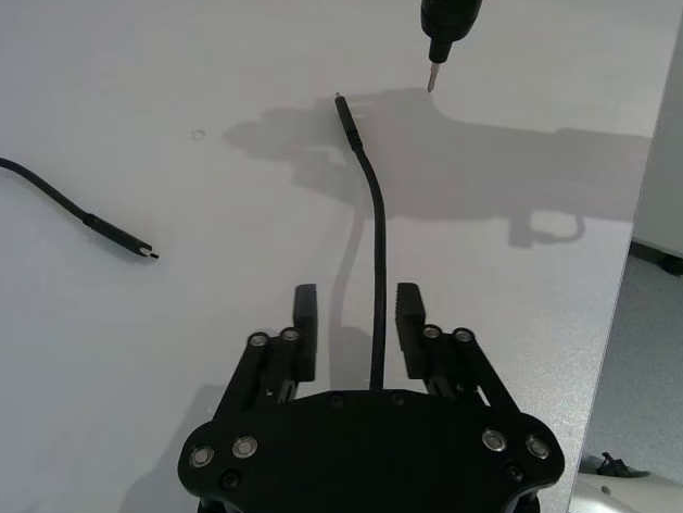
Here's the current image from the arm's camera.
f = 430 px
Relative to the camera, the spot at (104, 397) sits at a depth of 191 millimetres.
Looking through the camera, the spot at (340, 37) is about 350 millimetres away.
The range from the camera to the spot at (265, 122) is 289 millimetres.
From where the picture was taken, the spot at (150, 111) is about 288 millimetres away.
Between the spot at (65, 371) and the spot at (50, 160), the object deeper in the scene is the spot at (50, 160).
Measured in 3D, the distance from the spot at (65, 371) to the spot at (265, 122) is 188 millimetres.
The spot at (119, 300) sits 215 millimetres from the camera.
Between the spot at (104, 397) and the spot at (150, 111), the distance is 190 millimetres.
